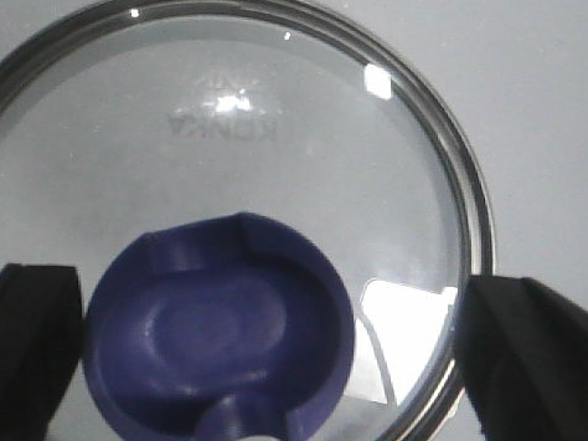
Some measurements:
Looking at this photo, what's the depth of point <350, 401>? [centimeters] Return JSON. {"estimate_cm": 21.1}
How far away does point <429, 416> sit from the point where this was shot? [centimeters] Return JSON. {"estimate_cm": 21.1}
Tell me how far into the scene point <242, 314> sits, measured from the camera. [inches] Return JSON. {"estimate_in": 5.8}
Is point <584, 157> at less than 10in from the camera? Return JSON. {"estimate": true}
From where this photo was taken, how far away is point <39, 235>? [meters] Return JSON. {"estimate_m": 0.188}
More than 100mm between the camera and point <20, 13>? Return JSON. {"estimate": true}
